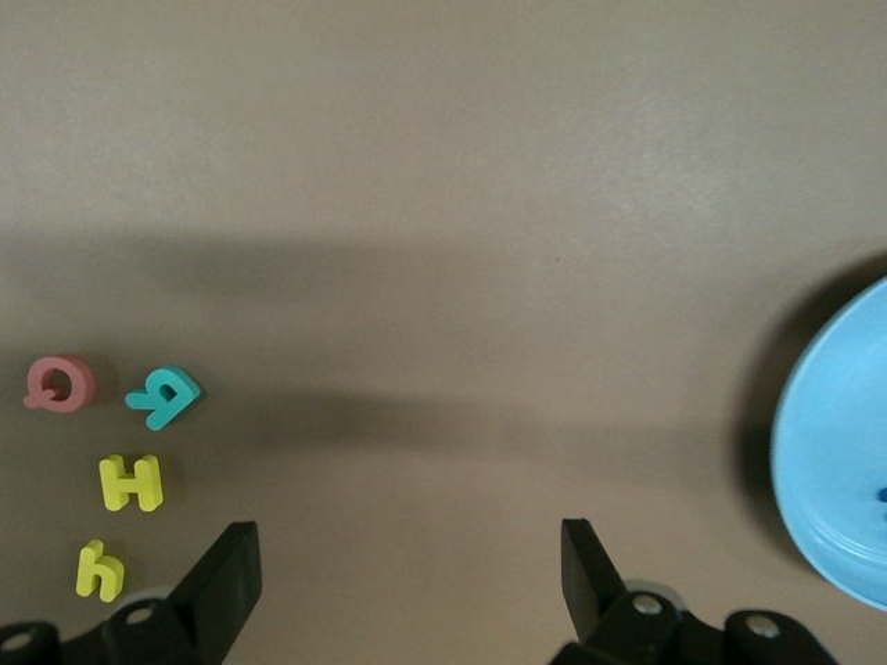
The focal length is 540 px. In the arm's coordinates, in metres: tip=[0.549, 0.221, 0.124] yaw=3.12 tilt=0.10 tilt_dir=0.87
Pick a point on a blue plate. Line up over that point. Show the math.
Blue plate: at (829, 439)
Where the gripper would land: (439, 399)
Gap right in the image ≈ 0.207 m
Gap up in the image ≈ -0.022 m
Image right, in the arm's axes = (cos(yaw), sin(yaw)) = (cos(3.12), sin(3.12)) = (-1.000, 0.022)
Image up, in the arm's axes = (-sin(yaw), cos(yaw)) = (-0.022, -1.000)
Move = gap right * image right + gap up * image up = 0.207 * (-1.000, 0.022) + (-0.022) * (-0.022, -1.000) = (-0.207, 0.027) m
Goal = tip + move = (0.549, 0.221) + (-0.207, 0.027) = (0.342, 0.248) m
Distance to move = sqrt((-0.207)^2 + 0.027^2) = 0.209 m
Lined up before the move (within 0.02 m)? 0.209 >= 0.02, so no
